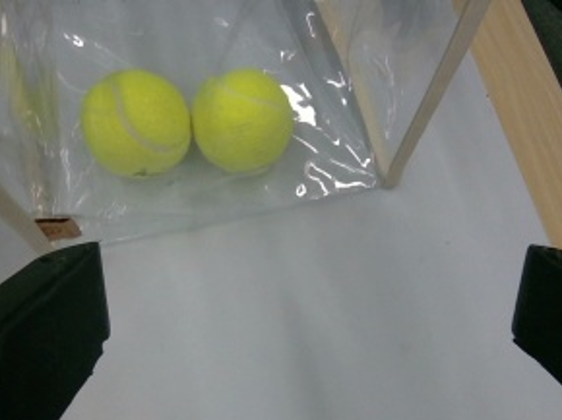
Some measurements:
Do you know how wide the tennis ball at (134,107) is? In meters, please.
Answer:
0.063 m
